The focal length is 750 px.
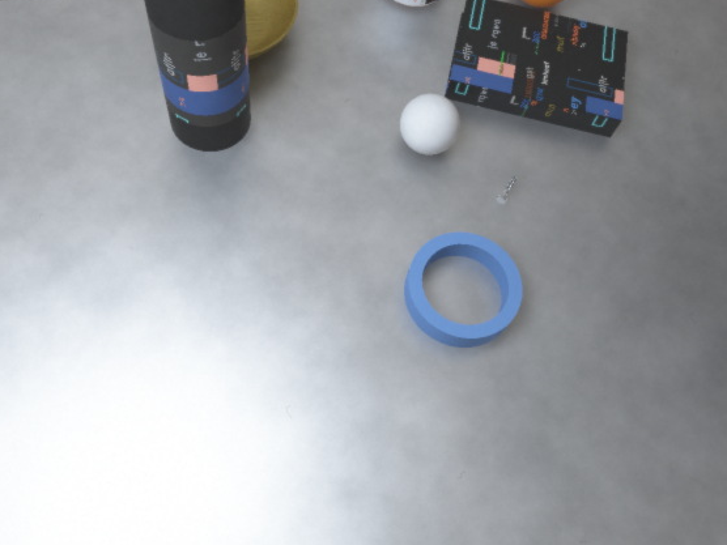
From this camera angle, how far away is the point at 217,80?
24.24 inches

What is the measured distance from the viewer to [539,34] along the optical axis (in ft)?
2.526

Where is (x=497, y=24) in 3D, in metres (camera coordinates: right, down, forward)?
(0.138, -0.255, 0.770)

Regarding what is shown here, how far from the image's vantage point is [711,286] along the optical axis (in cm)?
70.0

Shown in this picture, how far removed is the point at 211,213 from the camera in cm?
67.8

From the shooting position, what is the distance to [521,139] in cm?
74.8

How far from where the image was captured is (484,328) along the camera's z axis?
0.632 m

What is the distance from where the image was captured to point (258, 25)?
76.8 centimetres

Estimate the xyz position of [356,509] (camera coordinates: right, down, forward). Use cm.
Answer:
(-0.6, 18.2, 58.5)

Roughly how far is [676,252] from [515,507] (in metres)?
0.292

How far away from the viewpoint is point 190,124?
66.9cm

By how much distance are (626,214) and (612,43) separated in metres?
0.189

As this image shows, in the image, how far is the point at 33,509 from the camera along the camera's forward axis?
0.561 meters

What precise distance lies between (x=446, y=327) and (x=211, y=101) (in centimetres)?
27.5

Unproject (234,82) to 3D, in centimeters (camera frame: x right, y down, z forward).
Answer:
(-10.9, -16.0, 63.4)
